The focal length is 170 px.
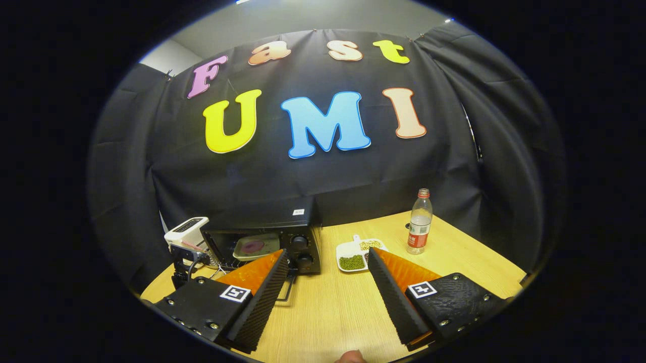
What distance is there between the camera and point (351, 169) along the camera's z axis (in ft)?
1.988

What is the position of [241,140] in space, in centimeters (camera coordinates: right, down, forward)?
(-33.8, -20.5, 57.0)

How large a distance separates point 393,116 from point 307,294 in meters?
0.755

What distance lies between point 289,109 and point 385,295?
661 millimetres

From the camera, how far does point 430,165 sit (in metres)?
0.607

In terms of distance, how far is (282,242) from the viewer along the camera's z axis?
364mm

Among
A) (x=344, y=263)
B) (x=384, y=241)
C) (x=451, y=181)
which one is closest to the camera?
(x=344, y=263)

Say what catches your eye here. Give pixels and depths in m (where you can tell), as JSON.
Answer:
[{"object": "food", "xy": [254, 246], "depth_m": 0.427}, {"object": "table", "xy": [453, 252]}, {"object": "bottle", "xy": [418, 222], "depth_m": 0.344}]

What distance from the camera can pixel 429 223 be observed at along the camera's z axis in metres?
0.337

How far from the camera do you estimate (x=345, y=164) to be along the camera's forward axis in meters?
0.602

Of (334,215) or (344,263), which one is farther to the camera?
(334,215)

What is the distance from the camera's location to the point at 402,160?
1.974 ft

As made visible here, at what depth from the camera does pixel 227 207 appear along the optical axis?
2.061ft

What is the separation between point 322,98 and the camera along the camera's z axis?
0.555 metres

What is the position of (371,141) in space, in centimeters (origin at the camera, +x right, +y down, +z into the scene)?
(18.0, -19.4, 58.7)

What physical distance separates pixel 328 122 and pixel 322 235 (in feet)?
1.634

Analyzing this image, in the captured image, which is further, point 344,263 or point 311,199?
point 311,199

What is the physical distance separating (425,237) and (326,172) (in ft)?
1.386
